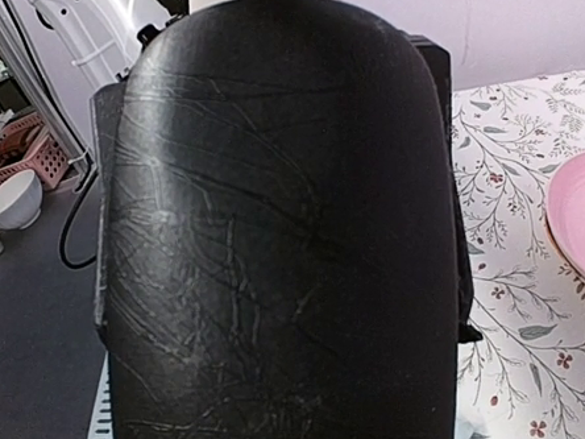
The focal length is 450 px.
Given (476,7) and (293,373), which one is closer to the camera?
(293,373)

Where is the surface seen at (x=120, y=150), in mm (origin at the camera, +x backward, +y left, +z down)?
(-83, 33, -14)

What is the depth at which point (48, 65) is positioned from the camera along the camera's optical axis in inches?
24.79

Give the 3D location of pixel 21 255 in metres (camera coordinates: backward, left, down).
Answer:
(-0.633, 0.436, 0.053)

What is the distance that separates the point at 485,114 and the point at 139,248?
1.869 ft

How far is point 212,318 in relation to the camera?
6.9 cm

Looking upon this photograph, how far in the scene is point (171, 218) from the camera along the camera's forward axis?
0.074m

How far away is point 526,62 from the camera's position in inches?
25.28

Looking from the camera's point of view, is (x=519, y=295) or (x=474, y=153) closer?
(x=519, y=295)

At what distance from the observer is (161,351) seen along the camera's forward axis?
0.070 metres

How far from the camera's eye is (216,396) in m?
0.067

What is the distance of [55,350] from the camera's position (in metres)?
0.465

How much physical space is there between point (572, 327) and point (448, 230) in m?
0.329

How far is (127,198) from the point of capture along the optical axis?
7.9cm

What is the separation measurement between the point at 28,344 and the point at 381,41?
56.9 cm

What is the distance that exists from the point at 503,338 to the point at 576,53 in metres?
0.561

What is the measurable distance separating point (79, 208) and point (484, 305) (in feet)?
1.950

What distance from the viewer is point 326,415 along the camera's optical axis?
66mm

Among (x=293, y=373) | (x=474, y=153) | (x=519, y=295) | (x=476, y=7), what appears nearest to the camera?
(x=293, y=373)

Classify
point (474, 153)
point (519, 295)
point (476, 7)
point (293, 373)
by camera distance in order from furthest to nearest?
point (476, 7), point (474, 153), point (519, 295), point (293, 373)

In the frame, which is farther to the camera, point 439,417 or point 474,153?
point 474,153

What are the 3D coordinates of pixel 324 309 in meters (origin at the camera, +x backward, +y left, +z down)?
(-0.069, -0.005, 0.014)

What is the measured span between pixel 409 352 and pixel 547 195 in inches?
14.72
